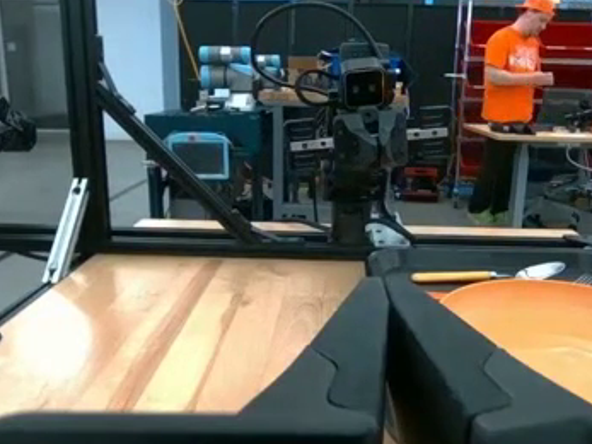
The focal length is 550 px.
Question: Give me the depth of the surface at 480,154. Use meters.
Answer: Around 3.753 meters.

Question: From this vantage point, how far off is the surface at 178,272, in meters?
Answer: Around 0.692 meters.

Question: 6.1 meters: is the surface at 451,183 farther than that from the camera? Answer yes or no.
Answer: No.

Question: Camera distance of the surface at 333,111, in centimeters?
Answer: Around 60.9 centimeters.

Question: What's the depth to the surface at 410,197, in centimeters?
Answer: Around 402.2 centimeters.

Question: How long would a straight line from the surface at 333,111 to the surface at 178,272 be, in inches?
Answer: Around 10.8 inches.

